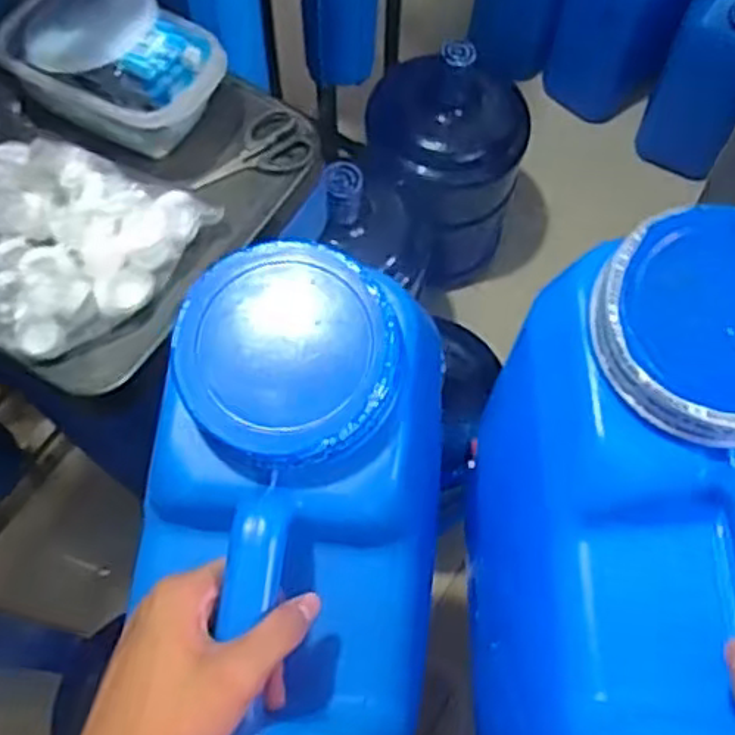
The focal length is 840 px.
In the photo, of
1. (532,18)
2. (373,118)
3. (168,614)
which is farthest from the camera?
(532,18)

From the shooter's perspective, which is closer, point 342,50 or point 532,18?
point 342,50

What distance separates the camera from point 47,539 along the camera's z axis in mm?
1314

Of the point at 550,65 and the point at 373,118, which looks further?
the point at 550,65

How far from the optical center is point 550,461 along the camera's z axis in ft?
1.476

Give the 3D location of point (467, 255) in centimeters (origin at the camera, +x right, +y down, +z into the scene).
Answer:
(17.8, -19.8, 148.3)

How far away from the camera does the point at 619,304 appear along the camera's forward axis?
406mm

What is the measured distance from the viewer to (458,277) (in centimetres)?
152.6

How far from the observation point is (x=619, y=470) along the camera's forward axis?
0.420 meters

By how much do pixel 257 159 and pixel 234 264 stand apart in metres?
0.310

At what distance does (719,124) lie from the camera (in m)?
1.462

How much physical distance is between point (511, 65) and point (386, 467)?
4.713 ft

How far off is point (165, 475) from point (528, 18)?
4.612 feet

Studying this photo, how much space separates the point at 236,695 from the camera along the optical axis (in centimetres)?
37.0

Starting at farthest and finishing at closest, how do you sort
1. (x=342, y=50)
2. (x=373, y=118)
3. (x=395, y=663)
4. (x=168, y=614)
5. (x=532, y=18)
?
(x=532, y=18)
(x=373, y=118)
(x=342, y=50)
(x=395, y=663)
(x=168, y=614)

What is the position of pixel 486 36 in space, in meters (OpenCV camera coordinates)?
(0.237, -0.656, 1.657)

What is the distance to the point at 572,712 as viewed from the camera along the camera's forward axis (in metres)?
0.404

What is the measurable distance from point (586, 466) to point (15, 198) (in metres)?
0.482

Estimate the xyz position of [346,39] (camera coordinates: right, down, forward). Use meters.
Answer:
(-0.026, -0.425, 1.093)

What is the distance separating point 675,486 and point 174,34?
0.535 metres

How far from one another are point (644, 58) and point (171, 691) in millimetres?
1479

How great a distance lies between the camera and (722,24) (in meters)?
1.344

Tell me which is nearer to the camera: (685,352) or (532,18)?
(685,352)
